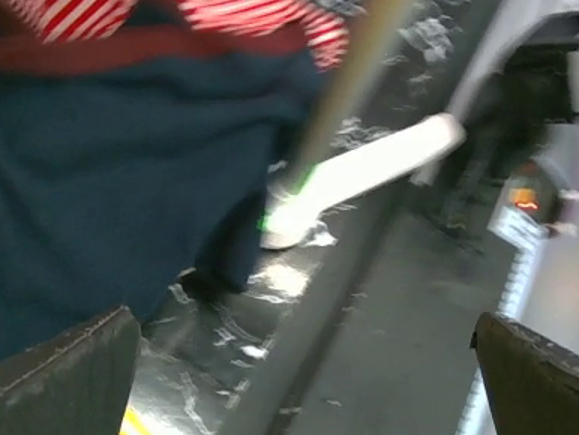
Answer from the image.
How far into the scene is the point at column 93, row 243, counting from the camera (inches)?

Maybe 11.0 inches.

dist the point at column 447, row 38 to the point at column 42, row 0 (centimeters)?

About 43.0 centimeters.

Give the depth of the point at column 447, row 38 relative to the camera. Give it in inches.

I'd estimate 24.0 inches.

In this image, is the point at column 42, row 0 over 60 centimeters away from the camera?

no

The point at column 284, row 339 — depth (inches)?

The camera is 16.1 inches from the point at column 284, row 339.

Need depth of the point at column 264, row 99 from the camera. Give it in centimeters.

32.2 centimeters.

